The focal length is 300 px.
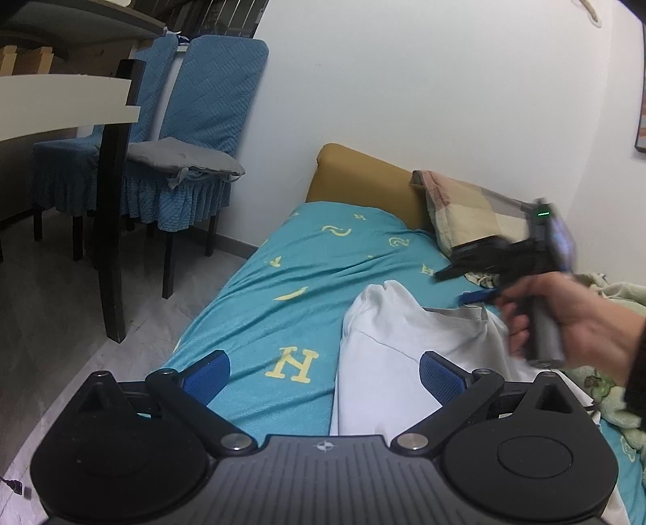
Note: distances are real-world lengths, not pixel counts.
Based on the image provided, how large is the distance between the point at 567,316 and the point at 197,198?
0.961 metres

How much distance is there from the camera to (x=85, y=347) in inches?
23.63

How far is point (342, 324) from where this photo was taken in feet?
1.218

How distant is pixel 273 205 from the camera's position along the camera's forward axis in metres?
1.168

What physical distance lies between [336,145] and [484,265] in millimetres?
831

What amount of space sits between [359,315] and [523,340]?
0.199 metres

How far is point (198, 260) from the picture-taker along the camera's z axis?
3.777 feet

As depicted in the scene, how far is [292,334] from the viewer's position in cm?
32.5

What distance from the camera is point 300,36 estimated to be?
2.856ft

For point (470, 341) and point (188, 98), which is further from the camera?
point (188, 98)

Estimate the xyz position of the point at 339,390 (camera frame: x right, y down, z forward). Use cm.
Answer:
(1.2, 9.8, 25.6)

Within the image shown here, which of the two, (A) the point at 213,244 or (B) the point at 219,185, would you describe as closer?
(B) the point at 219,185

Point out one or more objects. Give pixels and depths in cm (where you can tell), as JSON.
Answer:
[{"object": "dark table leg", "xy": [110, 201], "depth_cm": 49.8}, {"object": "mustard headboard", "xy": [355, 177], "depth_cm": 96.0}, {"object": "pillow", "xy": [468, 218], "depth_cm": 83.0}, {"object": "white garment", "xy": [387, 355], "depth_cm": 31.2}, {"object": "green blanket", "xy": [606, 387]}, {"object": "teal bedsheet", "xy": [282, 323], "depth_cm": 33.7}]

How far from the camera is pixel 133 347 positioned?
681 mm

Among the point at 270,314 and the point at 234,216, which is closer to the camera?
the point at 270,314

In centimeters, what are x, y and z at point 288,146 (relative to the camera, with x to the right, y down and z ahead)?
(-14.6, -51.7, 106.7)

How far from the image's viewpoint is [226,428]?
0.212ft

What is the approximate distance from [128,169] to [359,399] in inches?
33.62
